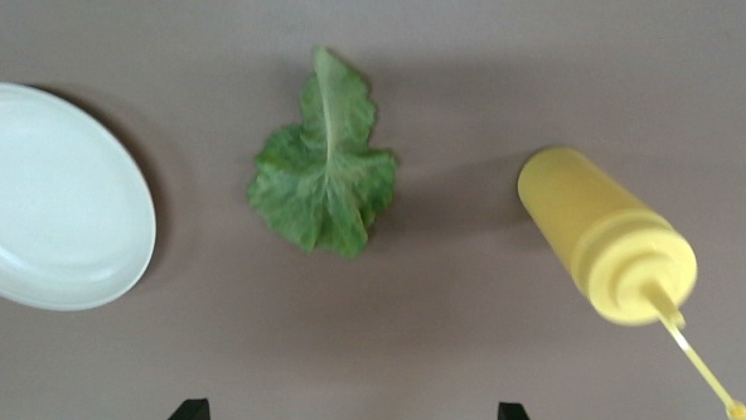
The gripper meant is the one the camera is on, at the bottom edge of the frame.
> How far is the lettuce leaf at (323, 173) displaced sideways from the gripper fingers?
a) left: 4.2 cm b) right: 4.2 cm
a) left: 4.2 cm
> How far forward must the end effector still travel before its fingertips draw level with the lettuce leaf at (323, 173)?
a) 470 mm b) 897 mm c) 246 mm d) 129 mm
c) 246 mm
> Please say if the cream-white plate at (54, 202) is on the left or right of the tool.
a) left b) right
a) left
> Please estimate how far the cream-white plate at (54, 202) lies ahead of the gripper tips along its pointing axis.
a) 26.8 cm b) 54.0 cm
a) 26.8 cm
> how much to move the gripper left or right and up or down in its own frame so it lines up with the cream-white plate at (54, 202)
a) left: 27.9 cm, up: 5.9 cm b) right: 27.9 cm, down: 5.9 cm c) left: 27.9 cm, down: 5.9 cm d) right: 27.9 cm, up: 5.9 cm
a) left: 27.9 cm, up: 5.9 cm
